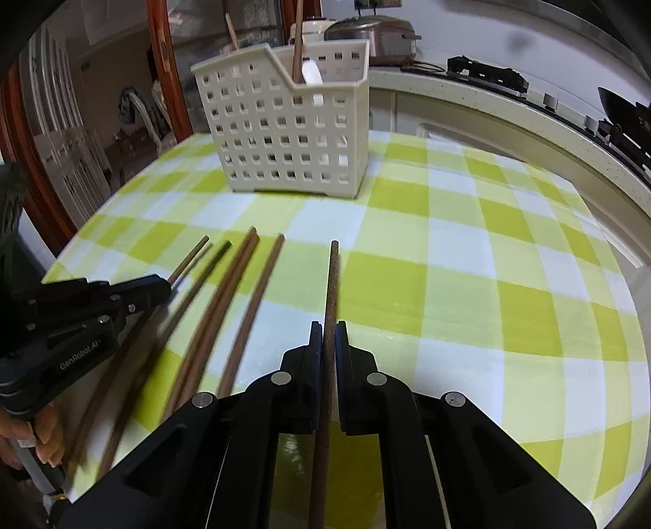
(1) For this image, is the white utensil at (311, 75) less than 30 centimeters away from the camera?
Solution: Yes
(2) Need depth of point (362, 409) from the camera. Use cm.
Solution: 6.6 centimeters
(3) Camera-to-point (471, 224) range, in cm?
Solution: 19.7 centimeters
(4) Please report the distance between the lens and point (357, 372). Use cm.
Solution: 8.2 centimeters
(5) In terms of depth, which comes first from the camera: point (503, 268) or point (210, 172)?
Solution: Point (503, 268)
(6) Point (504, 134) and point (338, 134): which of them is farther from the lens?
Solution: Point (504, 134)
